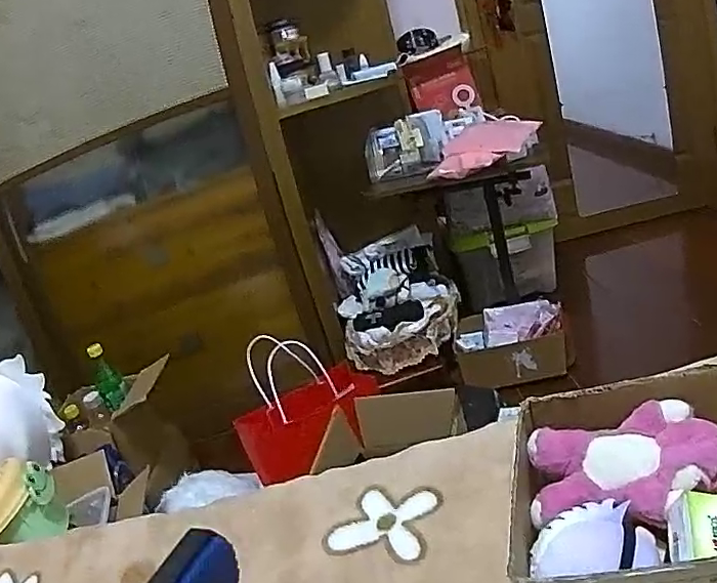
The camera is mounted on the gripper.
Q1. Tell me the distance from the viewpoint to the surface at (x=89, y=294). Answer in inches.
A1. 59in

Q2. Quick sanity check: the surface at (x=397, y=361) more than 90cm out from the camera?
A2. yep

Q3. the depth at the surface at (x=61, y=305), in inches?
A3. 59in

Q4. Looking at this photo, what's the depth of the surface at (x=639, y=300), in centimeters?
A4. 160cm

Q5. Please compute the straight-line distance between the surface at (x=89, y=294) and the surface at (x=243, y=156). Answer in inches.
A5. 20in

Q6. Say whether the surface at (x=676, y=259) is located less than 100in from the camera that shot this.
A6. yep

